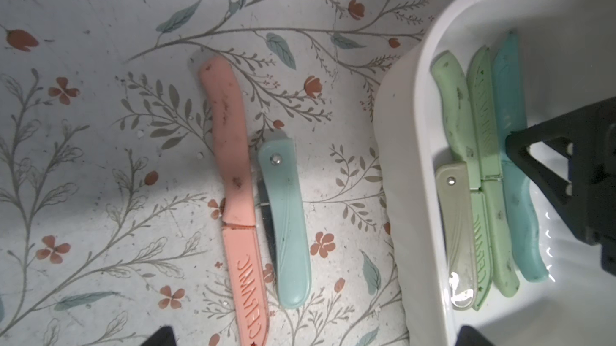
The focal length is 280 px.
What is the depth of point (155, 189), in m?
0.15
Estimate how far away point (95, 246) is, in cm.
15.0
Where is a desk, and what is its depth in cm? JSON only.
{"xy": [41, 146], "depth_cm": 14.0}
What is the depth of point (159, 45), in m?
0.15
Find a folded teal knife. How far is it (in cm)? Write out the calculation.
Location: (287, 225)
Edge pixels: (271, 136), (295, 309)
Size in pixels = √((295 − 271)² + (309 − 136)²) = 175 px
Actual size ≈ 9.7 cm
Distance from the camera = focal length × actual size ÷ size in pixels = 280 × 9.7 ÷ 175 = 15.5 cm
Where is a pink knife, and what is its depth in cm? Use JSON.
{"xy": [231, 154], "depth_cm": 15.4}
